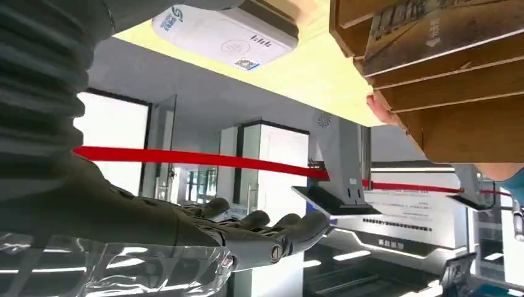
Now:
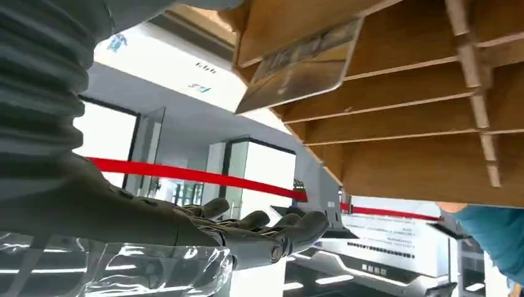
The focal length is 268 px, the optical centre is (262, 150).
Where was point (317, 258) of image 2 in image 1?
[334, 235]
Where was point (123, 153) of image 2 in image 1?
[139, 142]
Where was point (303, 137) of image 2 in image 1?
[391, 103]
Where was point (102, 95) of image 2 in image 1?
[112, 87]
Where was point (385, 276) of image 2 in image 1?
[402, 250]
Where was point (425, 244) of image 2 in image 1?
[442, 216]
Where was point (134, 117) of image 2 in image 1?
[146, 107]
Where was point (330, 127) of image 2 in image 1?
[423, 91]
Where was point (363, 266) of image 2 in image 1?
[380, 242]
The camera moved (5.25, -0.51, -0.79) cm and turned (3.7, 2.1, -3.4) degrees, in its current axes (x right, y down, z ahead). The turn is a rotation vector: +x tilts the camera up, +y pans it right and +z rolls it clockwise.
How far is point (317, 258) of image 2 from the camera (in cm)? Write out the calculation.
In image 1: (334, 235)
Lens distortion: small
With the camera's turn undone = (334, 235) rotated by (-3.7, -2.1, 3.4) degrees = (319, 258)
Shift in x = 319 - 317 = 2 px, too small to triangulate
Estimated depth: about 880.7 cm
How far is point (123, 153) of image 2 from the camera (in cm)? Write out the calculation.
In image 1: (139, 142)
Lens distortion: small
With the camera's turn undone = (139, 142) rotated by (-3.7, -2.1, 3.4) degrees = (127, 152)
Shift in x = 127 - 123 = 4 px, too small to triangulate
Estimated depth: about 308.5 cm
